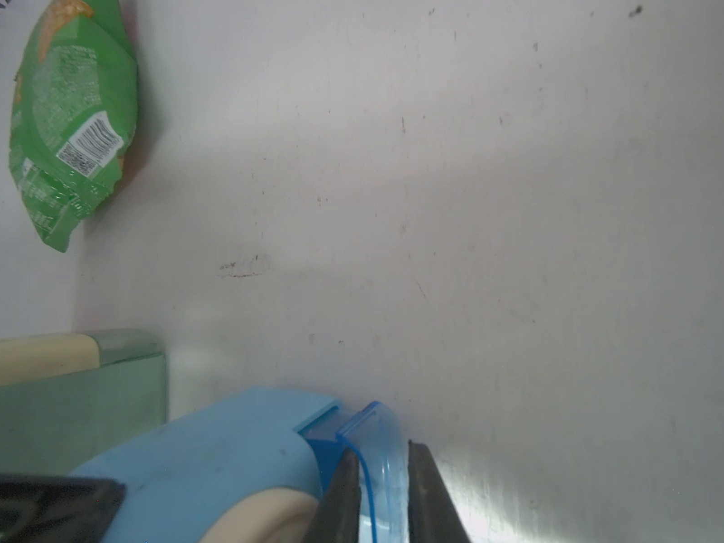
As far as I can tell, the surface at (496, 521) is 10.0 centimetres from the camera.
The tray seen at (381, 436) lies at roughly 10.8 centimetres from the camera.
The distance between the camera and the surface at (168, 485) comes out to 7.3 centimetres.
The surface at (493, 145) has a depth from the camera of 10.4 centimetres.
